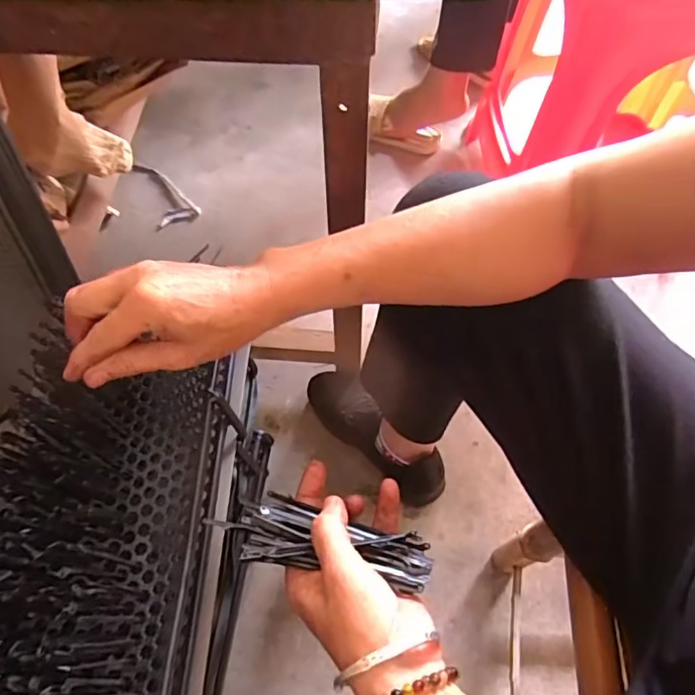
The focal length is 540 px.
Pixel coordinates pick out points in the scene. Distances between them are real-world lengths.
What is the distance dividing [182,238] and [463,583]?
77.2cm

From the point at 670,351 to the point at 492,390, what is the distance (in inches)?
5.42

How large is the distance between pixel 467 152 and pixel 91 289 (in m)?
0.964

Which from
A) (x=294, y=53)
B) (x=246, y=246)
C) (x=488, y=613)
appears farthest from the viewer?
(x=246, y=246)

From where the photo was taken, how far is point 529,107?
44.83 inches

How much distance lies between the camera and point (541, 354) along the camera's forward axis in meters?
0.424

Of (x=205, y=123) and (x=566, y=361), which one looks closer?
(x=566, y=361)

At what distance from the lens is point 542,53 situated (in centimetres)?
102.4

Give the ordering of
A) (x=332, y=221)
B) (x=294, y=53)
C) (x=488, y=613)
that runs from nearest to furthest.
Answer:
(x=294, y=53) → (x=332, y=221) → (x=488, y=613)

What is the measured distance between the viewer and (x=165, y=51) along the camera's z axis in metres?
0.408

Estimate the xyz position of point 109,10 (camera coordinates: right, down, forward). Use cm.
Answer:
(-16.6, -23.5, 37.4)

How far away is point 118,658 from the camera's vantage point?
0.323 meters

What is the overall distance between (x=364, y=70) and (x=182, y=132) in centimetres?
89.4

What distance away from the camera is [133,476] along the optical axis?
1.235 feet

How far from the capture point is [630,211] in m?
0.304

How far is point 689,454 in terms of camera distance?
15.25 inches

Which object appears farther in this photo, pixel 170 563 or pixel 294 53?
pixel 294 53

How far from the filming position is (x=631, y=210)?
303 millimetres

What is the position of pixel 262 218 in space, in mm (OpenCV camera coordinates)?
(-170, -260, 1074)

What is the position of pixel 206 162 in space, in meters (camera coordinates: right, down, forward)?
(-0.298, -0.390, 1.129)

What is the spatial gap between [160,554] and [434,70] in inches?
38.33

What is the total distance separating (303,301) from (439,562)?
0.545 meters

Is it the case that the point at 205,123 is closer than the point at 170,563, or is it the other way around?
the point at 170,563
